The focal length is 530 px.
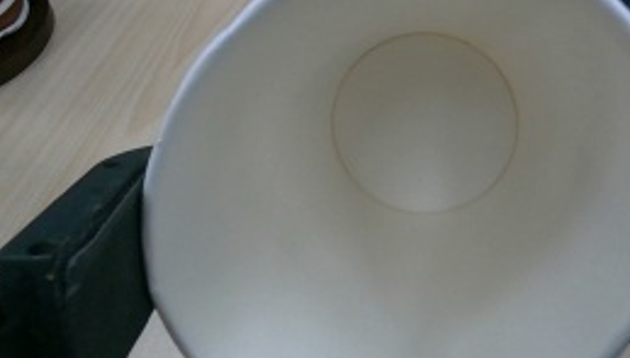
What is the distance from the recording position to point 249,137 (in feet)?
0.291

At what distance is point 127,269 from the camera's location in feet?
0.257

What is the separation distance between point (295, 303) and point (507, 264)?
3.8cm

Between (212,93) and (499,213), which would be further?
(499,213)

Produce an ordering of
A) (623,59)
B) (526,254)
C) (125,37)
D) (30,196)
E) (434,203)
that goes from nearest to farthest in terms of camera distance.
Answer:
(623,59) → (526,254) → (434,203) → (30,196) → (125,37)

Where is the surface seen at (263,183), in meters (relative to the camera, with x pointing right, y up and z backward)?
(-0.009, -0.001, -0.095)

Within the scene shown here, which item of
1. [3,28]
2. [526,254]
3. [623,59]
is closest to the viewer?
[623,59]

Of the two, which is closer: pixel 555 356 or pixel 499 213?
pixel 555 356

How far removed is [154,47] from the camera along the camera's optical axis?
287 millimetres

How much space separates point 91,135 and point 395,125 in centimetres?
18.5

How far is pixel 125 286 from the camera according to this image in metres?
0.078

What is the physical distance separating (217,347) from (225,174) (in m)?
0.027

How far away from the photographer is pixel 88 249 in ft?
0.225

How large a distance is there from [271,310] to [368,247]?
2.5cm

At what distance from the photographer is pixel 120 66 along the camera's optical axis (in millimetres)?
278

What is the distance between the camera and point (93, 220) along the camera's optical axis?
0.072 metres

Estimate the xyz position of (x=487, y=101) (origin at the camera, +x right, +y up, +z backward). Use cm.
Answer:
(3.5, 1.6, -10.4)

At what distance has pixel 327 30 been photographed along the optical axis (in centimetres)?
8.4

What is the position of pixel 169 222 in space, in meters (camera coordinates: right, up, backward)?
(-0.022, -0.006, -0.080)

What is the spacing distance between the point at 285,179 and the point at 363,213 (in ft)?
0.071

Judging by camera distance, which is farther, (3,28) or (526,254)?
(3,28)

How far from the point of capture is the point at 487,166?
11.0cm

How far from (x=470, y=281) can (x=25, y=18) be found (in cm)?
27.5
